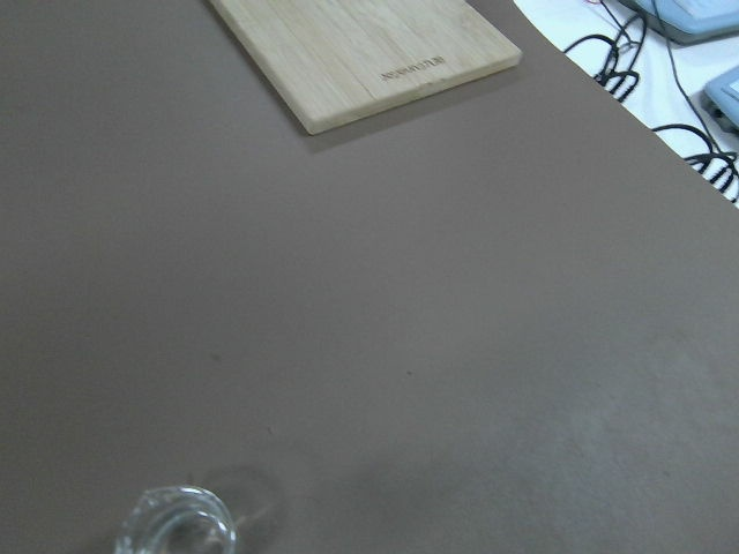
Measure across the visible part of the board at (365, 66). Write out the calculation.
Real span ≈ 24.2 cm
Opposite edges: (260, 66), (508, 66)
Span in pixels = 508 - 260 = 248 px
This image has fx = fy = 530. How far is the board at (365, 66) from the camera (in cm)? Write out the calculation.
Distance = focal length · real span / span in pixels = 530 · 24.2 / 248 = 51.7 cm
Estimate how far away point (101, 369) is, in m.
0.33
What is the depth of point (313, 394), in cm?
33.8
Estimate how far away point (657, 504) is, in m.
0.33
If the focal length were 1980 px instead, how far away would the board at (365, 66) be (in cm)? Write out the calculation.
Distance = focal length · real span / span in pixels = 1980 · 24.2 / 248 = 193.2 cm
